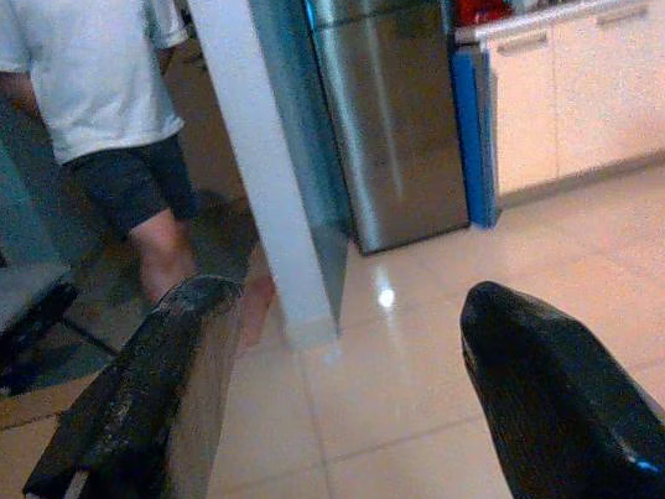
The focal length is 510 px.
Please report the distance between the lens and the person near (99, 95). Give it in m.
It's about 1.138 m away.

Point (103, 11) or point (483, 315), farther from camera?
Point (103, 11) is further away.

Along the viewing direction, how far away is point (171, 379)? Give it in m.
About 0.066 m from the camera.

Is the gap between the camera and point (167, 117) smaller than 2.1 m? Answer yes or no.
yes

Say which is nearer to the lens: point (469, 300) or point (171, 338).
Point (171, 338) is closer to the camera.

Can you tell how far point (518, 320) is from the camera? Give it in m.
Approximately 0.081 m.

